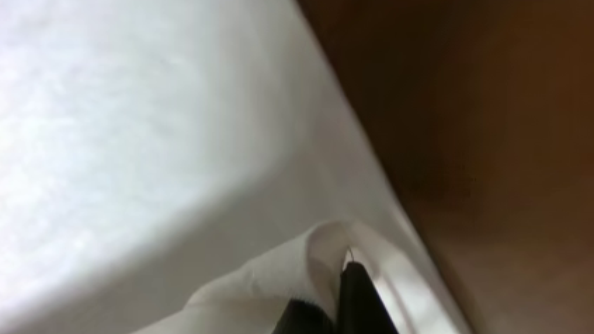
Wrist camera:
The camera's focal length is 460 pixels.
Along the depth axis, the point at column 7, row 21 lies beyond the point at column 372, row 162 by 1.4 inches.
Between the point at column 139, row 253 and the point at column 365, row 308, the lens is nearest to the point at column 365, row 308.
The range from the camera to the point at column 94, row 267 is 6.9 inches.
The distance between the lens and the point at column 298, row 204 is 6.1 inches.
